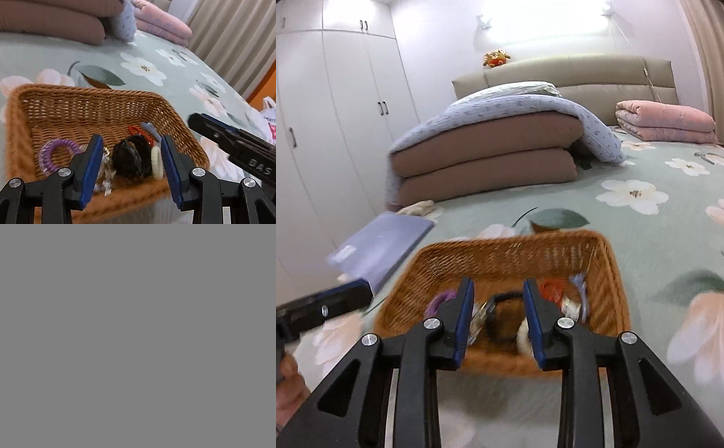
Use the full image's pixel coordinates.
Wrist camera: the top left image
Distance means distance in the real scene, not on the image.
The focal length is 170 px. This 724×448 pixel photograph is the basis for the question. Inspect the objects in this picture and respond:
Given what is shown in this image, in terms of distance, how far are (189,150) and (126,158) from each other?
0.13 metres

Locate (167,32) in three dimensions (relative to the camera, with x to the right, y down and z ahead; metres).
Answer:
(0.251, -0.664, 1.324)

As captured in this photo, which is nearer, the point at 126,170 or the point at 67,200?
the point at 67,200

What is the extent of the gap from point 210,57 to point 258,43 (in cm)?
62.2

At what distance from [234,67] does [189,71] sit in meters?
1.09

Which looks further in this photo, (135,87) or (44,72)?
(135,87)

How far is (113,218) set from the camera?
19.6 centimetres

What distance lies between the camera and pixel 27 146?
0.599 feet

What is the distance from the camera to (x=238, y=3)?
4.862 feet

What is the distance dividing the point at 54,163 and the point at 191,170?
0.589ft

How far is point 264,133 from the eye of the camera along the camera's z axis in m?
0.64

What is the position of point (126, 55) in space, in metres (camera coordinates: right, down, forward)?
(-0.045, -0.221, 0.646)

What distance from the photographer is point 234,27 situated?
1.56m

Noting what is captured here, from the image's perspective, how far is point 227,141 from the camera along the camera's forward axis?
0.15 meters

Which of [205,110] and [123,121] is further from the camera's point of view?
[205,110]

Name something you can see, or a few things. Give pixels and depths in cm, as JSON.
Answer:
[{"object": "rough woven wicker basket", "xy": [92, 104], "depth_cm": 27.6}]

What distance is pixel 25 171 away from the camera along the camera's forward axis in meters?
0.15

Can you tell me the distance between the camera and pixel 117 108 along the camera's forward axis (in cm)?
30.8
